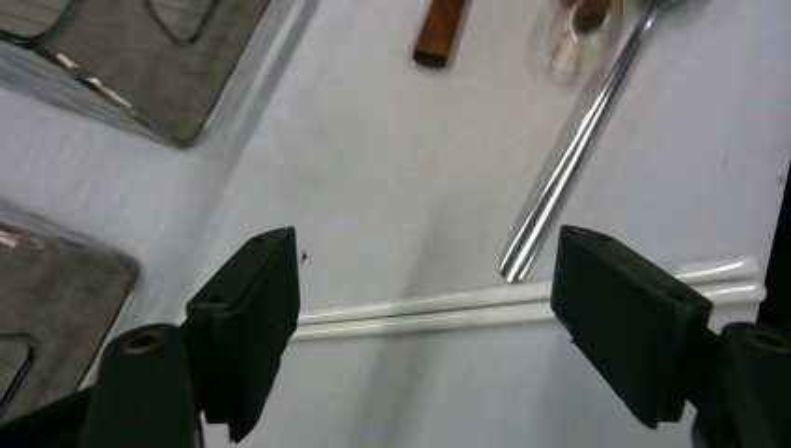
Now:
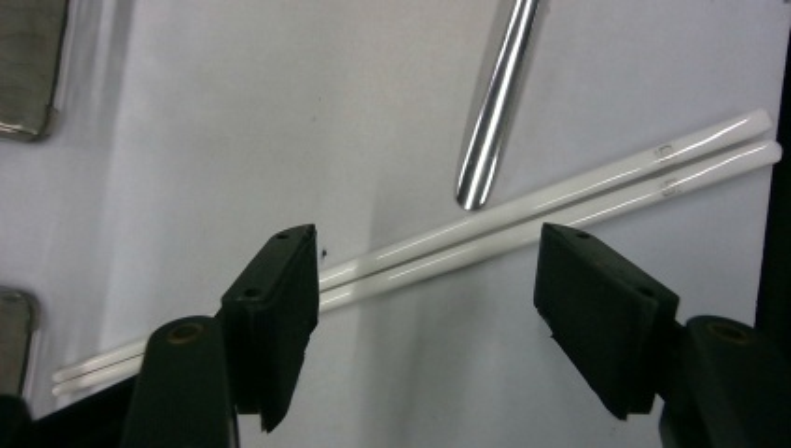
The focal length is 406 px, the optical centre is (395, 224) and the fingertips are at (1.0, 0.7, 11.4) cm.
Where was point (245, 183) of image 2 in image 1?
[334, 217]
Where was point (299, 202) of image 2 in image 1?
[373, 242]
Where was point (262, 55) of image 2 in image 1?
[372, 126]
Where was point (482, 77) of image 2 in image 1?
[537, 183]
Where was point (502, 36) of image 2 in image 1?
[562, 153]
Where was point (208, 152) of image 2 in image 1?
[310, 186]
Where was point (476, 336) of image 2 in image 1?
[494, 387]
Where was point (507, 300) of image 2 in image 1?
[529, 362]
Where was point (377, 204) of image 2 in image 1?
[436, 260]
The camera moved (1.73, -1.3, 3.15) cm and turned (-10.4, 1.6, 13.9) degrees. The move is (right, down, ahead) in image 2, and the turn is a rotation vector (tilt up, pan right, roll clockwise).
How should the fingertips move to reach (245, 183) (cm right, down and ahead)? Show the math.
Same point in image 1: (334, 217)
Lens distortion: small
With the camera's turn undone = (334, 217) rotated by (10.4, -1.6, -13.9) degrees = (312, 160)
Parallax in x = 312 - 245 = 67 px
Pixels from centre = 312 - 395 = -83 px
Depth = (focal length · move right - pixels from centre · move ahead) / parallax = (406 · 1.73 - (-83) · 3.15) / 67 = (702.38 - (-261.45)) / 67 = 963.83 / 67 = 14.4 cm
Right of the camera = (x - centre x) · depth / focal length = (245 - 395) · 14.4 / 406 = -5.3 cm
Down from the camera = (y - centre y) · depth / focal length = (183 - 224) · 14.4 / 406 = -1.5 cm
Offset = (right, down, depth) - fingertips = (-5.3, -1.5, 14.4) - (1.0, 0.7, 11.4) = (-6.3, -2.2, 3.0) cm
Between the fingers? no
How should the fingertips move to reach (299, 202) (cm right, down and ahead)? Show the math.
Same point in image 1: (373, 242)
Lens distortion: small
With the camera's turn undone = (373, 242) rotated by (10.4, -1.6, -13.9) degrees = (358, 175)
Parallax in x = 358 - 299 = 59 px
Pixels from centre = 358 - 395 = -37 px
Depth = (focal length · move right - pixels from centre · move ahead) / parallax = (406 · 1.73 - (-37) · 3.15) / 59 = (702.38 - (-116.55)) / 59 = 818.93 / 59 = 13.9 cm
Right of the camera = (x - centre x) · depth / focal length = (299 - 395) · 13.9 / 406 = -3.3 cm
Down from the camera = (y - centre y) · depth / focal length = (202 - 224) · 13.9 / 406 = -0.8 cm
Offset = (right, down, depth) - fingertips = (-3.3, -0.8, 13.9) - (1.0, 0.7, 11.4) = (-4.3, -1.5, 2.5) cm
Between the fingers? no
